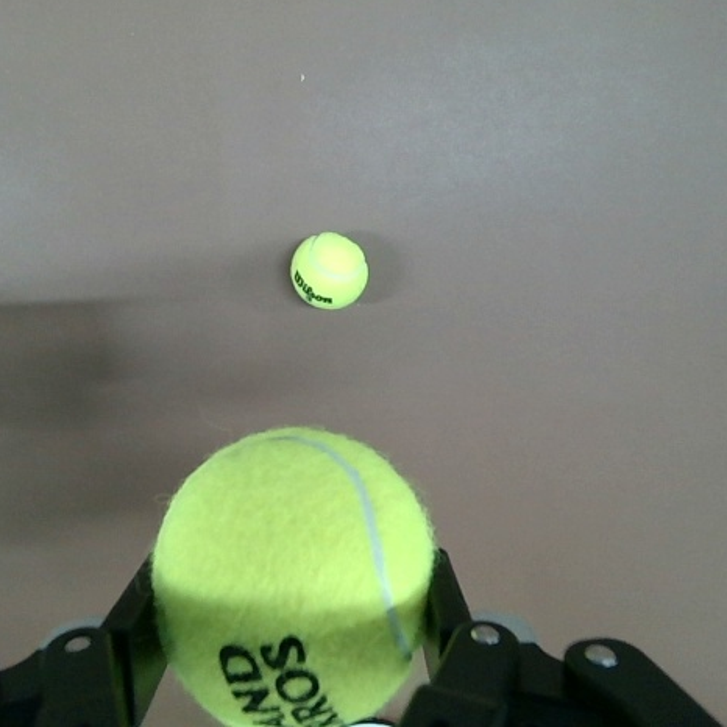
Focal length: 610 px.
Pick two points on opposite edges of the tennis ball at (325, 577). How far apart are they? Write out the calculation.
True size ≈ 5.8 cm
Opposite edges: (152, 577), (429, 577)
Size in the image = 429 − 152 = 277 px
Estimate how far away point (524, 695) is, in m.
0.103
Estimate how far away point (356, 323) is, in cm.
58.4
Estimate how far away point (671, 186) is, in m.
0.544
